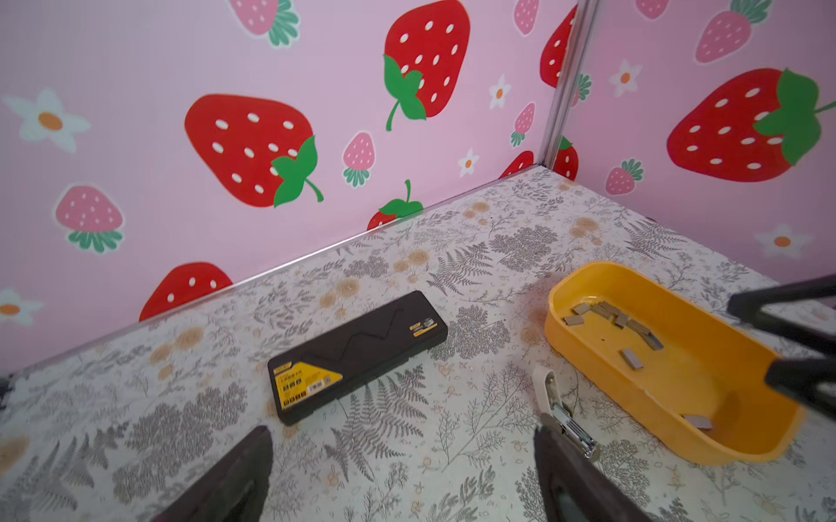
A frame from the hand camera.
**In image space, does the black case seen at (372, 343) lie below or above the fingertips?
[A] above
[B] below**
[A] above

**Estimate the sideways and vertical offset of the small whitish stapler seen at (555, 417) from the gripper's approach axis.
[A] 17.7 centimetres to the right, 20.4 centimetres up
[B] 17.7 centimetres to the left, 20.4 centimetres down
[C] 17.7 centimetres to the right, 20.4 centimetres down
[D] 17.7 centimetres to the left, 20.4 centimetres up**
[C] 17.7 centimetres to the right, 20.4 centimetres down

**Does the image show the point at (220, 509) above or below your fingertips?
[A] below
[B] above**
[A] below

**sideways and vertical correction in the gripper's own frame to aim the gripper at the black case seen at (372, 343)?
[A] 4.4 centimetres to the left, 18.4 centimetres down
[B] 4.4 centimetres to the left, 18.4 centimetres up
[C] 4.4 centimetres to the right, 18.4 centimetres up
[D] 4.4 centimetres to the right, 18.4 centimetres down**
[A] 4.4 centimetres to the left, 18.4 centimetres down

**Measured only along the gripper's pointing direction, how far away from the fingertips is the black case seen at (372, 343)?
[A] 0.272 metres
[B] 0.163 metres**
[A] 0.272 metres

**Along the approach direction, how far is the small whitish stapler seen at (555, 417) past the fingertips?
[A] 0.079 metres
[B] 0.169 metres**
[B] 0.169 metres

